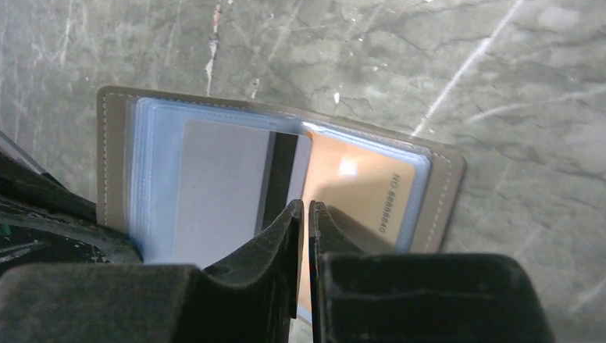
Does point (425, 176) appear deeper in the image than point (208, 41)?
no
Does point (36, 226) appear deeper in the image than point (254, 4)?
no
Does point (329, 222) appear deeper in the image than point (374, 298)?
yes
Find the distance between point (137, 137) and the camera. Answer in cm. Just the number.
14.5
